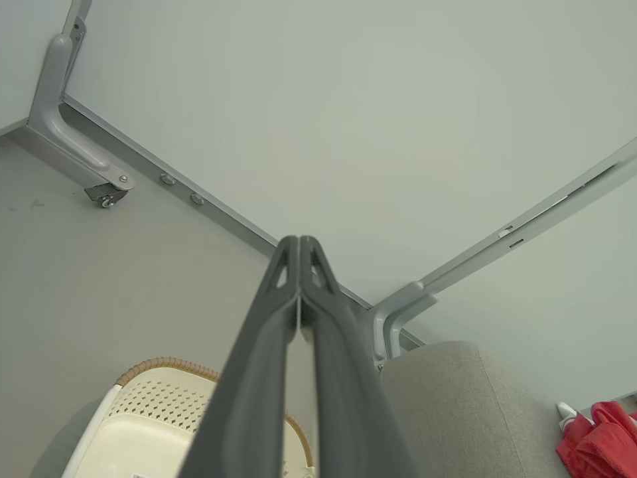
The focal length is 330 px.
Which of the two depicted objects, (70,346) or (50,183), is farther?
(50,183)

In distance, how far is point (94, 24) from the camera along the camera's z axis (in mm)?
518

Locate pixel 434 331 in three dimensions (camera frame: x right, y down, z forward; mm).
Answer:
(347, 277, 1011)

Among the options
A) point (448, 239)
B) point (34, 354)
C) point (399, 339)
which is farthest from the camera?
point (399, 339)

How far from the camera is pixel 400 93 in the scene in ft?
1.982

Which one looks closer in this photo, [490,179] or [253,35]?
[253,35]

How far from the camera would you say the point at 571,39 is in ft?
1.789

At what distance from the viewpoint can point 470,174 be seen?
27.70 inches

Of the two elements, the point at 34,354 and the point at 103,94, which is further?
the point at 103,94

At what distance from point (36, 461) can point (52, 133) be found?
19.44 inches

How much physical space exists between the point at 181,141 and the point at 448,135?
541mm

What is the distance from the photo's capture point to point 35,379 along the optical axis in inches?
15.19

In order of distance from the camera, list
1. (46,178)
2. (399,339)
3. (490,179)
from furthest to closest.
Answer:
(399,339) > (490,179) > (46,178)

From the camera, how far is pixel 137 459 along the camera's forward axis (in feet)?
1.349

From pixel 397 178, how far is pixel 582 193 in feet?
1.310

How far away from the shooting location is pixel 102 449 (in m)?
0.386

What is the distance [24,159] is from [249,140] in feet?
1.376

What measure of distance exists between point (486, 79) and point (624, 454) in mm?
616

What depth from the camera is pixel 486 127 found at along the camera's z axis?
64.1cm

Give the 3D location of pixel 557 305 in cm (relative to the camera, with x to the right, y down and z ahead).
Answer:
(64.2, 18.0, 92.4)

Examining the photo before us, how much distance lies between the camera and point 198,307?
625 mm

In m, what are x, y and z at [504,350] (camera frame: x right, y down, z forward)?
(0.569, 0.343, 1.047)

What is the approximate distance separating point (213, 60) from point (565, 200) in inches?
31.06
